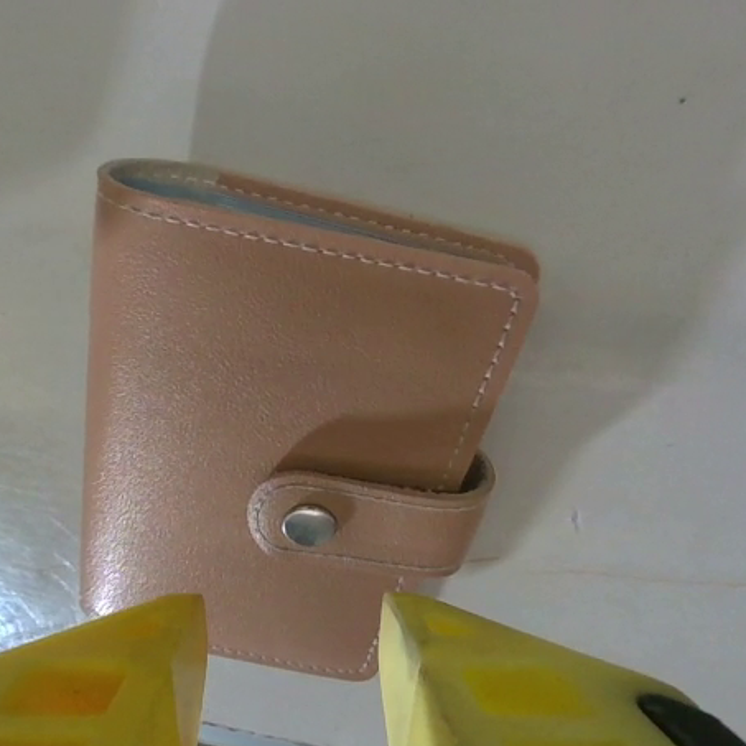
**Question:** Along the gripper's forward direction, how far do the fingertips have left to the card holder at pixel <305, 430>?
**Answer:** 3.1 cm.

